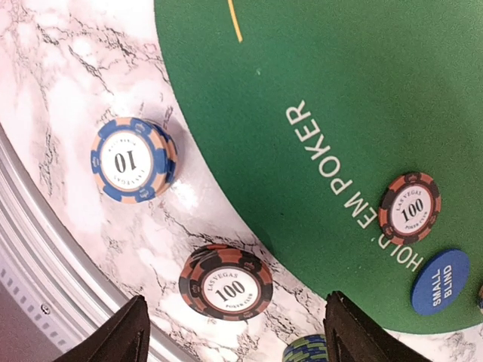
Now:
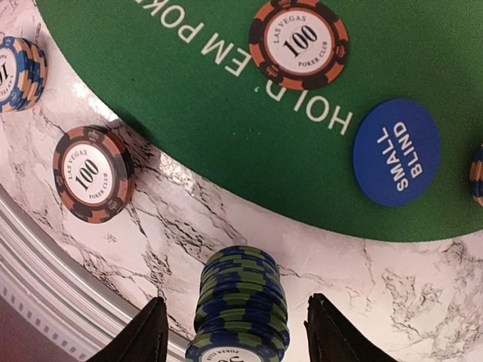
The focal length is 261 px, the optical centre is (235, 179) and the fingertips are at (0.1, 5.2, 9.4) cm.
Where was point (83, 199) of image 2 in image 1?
[218, 306]
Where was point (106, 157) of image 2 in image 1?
[257, 283]
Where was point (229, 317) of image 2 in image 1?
out of view
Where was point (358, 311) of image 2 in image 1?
out of view
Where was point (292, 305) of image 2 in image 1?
out of view
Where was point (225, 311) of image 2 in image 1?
out of view
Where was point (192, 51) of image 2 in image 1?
[338, 203]
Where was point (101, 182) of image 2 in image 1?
[244, 298]
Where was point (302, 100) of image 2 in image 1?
[397, 249]
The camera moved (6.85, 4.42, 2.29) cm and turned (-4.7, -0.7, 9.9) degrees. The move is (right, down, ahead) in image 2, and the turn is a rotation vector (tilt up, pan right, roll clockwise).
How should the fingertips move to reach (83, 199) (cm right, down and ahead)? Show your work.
Match in image 1: (218, 306)
Lens distortion: too large to triangulate
Depth by eye ≈ 9.9 cm
Right of the camera ≈ -6.5 cm
Down from the camera ≈ 0.9 cm
Offset = (right, down, depth) − fingertips = (-6.5, 0.9, 9.9) − (0.1, 5.2, 9.4) = (-6.6, -4.3, 0.5) cm
Is that point where the fingertips would close? no
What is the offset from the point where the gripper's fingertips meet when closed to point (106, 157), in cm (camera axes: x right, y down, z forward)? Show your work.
Match in image 1: (257, 283)
Lens distortion: too large to triangulate
Depth by eye ≈ 9.2 cm
Right of the camera ≈ -5.0 cm
Down from the camera ≈ -0.9 cm
Offset = (right, down, depth) − fingertips = (-5.0, -0.9, 9.2) − (0.1, 5.2, 9.4) = (-5.1, -6.1, -0.2) cm
Is that point where the fingertips would close? no
